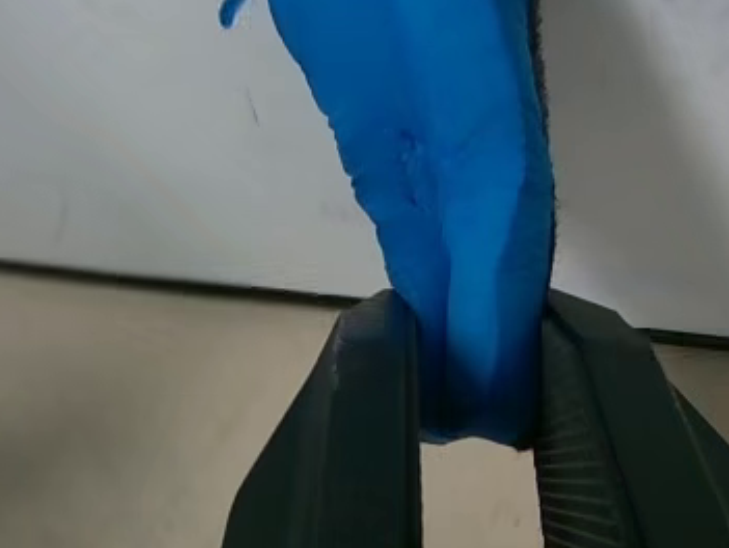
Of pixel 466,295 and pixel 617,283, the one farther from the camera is pixel 617,283.
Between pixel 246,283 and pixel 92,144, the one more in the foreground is pixel 92,144.
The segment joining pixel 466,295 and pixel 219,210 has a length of 77mm.
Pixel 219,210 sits 156mm from the camera.
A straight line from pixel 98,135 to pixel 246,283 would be 46mm long.
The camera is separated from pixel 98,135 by 145mm.
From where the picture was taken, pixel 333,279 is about 168mm away.
